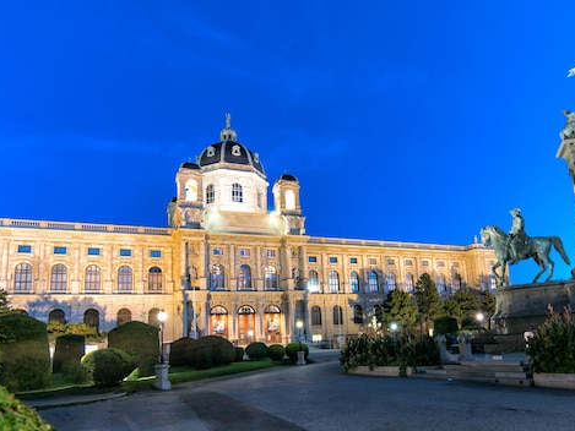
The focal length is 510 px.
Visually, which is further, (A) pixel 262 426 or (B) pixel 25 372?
(B) pixel 25 372

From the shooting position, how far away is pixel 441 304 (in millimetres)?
63241

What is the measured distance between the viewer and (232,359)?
3072 cm

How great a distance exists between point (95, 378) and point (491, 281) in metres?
67.7

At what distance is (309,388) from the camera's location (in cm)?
1627

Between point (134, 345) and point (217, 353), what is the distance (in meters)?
5.66

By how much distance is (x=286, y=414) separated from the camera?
37.0 feet

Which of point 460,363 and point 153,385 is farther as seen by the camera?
point 153,385

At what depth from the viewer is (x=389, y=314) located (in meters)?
59.2

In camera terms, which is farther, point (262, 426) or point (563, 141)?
point (563, 141)

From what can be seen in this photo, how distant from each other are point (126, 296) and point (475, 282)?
4984 centimetres

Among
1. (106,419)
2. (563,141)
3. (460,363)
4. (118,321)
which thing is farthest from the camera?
(118,321)

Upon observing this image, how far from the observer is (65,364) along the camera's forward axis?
24228mm

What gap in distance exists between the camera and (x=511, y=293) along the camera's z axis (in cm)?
2049

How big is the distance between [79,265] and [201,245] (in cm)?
1347

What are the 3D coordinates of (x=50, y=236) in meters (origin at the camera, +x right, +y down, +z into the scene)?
(-25.87, 2.36, 56.09)

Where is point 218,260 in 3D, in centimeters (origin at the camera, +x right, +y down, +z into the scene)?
(-830, 543, 6154)

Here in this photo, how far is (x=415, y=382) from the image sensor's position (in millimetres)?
15599

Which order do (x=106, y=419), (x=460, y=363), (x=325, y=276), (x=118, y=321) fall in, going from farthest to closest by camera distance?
(x=325, y=276), (x=118, y=321), (x=460, y=363), (x=106, y=419)

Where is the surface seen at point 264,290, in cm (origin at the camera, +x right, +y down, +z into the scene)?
(-285, 925, 6219)

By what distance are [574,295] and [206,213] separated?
50234 millimetres

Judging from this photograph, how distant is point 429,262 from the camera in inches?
2979

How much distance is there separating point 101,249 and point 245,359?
2671cm
